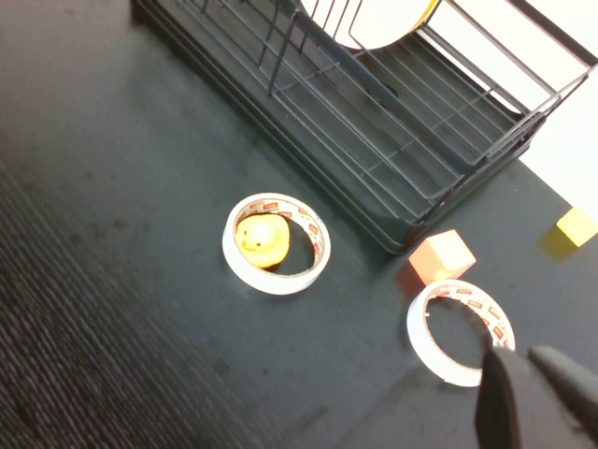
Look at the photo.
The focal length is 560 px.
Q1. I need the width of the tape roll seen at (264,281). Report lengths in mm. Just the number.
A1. 90

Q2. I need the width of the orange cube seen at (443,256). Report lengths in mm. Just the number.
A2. 50

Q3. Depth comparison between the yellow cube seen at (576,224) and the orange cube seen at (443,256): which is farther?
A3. yellow cube

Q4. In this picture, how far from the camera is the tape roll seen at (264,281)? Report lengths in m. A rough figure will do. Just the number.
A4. 0.46

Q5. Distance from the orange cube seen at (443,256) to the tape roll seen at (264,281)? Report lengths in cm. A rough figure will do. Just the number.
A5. 17

